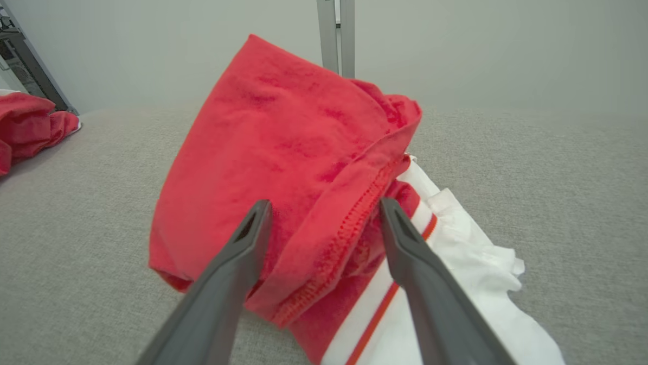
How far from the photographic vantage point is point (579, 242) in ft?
0.593

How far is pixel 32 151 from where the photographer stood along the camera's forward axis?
0.346 m

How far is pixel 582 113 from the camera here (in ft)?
1.050

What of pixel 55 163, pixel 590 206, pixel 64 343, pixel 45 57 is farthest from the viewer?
pixel 45 57

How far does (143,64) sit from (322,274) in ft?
3.035

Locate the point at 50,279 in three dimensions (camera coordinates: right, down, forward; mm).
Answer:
(-214, 76, 194)

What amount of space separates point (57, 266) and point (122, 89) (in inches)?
33.28

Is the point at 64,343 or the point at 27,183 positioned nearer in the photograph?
the point at 64,343

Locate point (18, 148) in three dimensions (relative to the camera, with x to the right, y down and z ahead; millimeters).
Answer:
(-411, -46, 332)

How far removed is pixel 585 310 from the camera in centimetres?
14.9

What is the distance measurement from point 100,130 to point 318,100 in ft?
1.415

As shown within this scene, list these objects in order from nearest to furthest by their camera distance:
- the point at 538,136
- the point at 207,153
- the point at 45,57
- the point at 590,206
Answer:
the point at 207,153 < the point at 590,206 < the point at 538,136 < the point at 45,57

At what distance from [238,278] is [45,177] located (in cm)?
38.8

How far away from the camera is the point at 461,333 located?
5.9cm

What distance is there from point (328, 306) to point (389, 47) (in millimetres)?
601

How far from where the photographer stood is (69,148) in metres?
0.358

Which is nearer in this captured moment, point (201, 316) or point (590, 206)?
point (201, 316)

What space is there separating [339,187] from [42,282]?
255 millimetres

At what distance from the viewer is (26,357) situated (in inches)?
6.11

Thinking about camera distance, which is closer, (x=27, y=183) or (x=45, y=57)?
(x=27, y=183)

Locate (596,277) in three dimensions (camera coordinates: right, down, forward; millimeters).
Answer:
(167, 58, 162)

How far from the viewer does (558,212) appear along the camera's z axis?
20.2 centimetres

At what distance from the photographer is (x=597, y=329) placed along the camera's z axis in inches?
5.56
